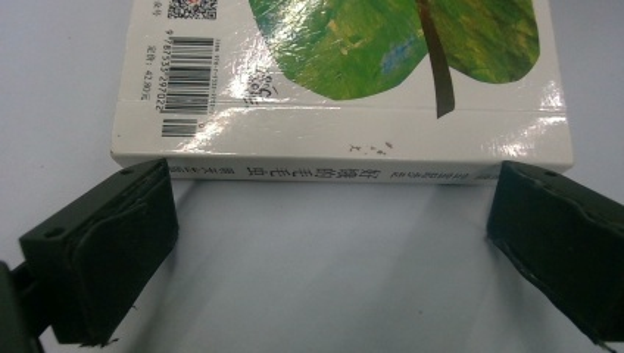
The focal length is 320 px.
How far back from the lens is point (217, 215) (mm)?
About 97 mm
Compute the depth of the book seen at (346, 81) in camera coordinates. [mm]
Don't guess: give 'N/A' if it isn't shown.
About 85 mm
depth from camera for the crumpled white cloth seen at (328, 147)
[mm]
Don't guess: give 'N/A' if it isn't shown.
N/A
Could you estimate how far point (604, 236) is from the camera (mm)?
About 57 mm
